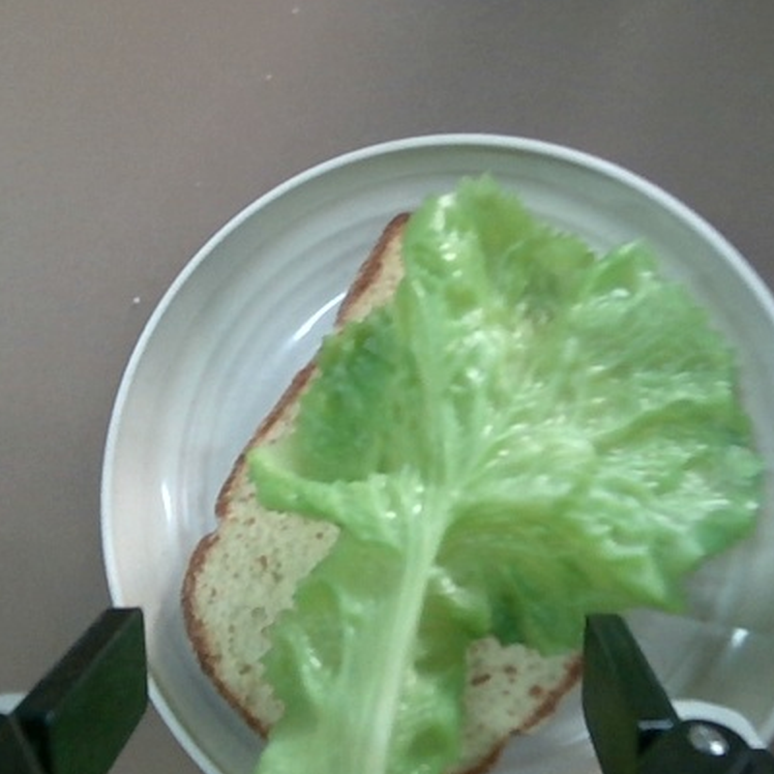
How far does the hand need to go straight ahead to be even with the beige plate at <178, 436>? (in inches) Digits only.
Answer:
2.8
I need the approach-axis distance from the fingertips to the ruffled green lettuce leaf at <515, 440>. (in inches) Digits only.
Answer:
0.8
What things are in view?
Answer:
Lettuce, bread, a plate and dark gripper fingers
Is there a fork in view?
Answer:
No, there's no fork.
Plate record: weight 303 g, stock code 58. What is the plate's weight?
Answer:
The plate weighs 303 g.
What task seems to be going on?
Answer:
A sandwich seems to be being put together.
